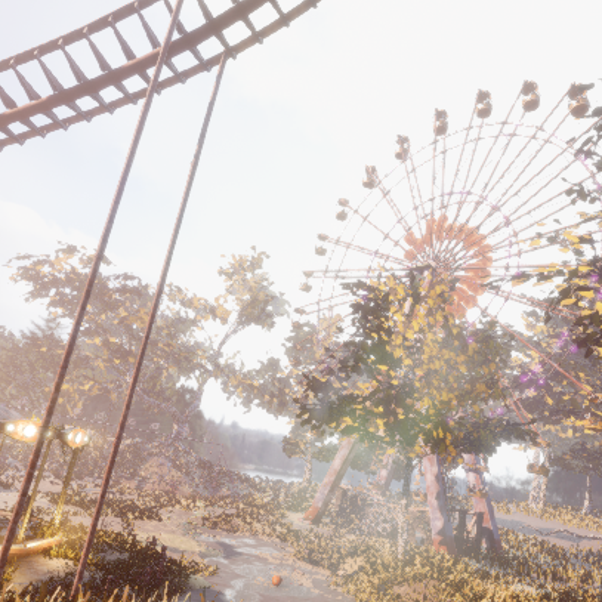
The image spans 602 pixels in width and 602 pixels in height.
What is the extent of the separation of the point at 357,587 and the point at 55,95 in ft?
77.7

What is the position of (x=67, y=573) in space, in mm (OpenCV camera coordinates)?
(-7194, 8483, 14247)

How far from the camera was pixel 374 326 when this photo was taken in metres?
31.2

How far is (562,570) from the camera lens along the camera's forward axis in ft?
111

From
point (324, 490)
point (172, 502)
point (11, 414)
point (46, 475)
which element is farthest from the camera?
point (46, 475)

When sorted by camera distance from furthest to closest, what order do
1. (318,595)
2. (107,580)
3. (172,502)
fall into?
(172,502) → (318,595) → (107,580)

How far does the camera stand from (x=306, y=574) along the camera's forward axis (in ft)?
81.1

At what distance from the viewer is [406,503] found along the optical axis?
91.6 ft

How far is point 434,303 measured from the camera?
3133 centimetres

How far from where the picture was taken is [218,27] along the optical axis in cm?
1414

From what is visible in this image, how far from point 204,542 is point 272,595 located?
420 inches

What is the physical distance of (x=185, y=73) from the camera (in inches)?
633

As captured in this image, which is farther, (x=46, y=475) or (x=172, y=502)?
(x=46, y=475)

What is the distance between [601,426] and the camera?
32.6m

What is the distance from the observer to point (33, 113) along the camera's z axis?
52.9 feet

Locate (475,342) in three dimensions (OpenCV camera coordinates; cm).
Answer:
(1068, 264, 2805)

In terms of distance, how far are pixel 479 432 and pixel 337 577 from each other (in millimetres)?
11461

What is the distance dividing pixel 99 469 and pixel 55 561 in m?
44.0

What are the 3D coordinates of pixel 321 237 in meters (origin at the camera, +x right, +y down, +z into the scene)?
(3.19, -8.51, 68.08)

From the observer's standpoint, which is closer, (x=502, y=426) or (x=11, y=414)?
(x=11, y=414)

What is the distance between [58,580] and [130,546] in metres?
7.69

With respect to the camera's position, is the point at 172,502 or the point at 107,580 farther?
the point at 172,502

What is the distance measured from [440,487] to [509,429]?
11.0 meters
